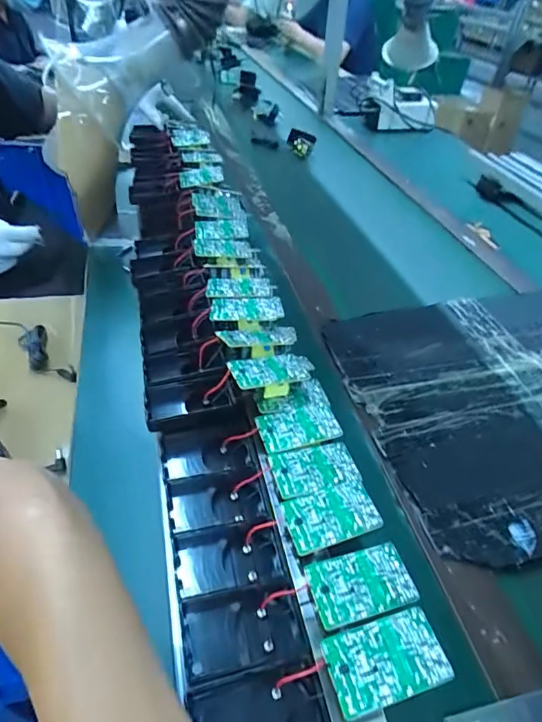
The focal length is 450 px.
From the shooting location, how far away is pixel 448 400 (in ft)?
1.68

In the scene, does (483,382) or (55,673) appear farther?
(483,382)

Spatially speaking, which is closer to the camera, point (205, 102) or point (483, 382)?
point (483, 382)

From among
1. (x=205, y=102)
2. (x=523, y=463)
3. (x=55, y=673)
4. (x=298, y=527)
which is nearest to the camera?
(x=55, y=673)

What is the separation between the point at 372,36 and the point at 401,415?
2.47 metres

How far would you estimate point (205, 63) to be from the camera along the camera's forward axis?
1779 mm

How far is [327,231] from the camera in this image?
1.28 meters

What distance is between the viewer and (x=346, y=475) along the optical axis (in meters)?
0.34

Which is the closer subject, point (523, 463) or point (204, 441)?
point (204, 441)

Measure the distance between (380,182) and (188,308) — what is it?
84.2 centimetres

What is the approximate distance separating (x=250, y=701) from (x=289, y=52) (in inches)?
93.65

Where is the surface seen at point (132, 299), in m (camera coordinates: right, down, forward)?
(-0.190, -0.084, 0.619)

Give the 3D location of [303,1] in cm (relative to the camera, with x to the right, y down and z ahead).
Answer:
(15.4, -173.3, 218.1)

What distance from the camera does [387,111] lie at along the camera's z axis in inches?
50.09

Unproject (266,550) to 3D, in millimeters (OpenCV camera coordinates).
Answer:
(-3, 132, 315)

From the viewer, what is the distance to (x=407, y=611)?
26.5 cm

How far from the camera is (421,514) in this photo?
409 mm

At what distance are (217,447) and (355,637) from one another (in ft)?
0.58

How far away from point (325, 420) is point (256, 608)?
0.480 ft

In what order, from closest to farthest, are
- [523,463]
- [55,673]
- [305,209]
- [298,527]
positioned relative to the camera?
[55,673], [298,527], [523,463], [305,209]

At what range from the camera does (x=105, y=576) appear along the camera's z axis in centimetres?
25.3

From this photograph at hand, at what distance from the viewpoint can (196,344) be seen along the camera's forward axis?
16.46 inches
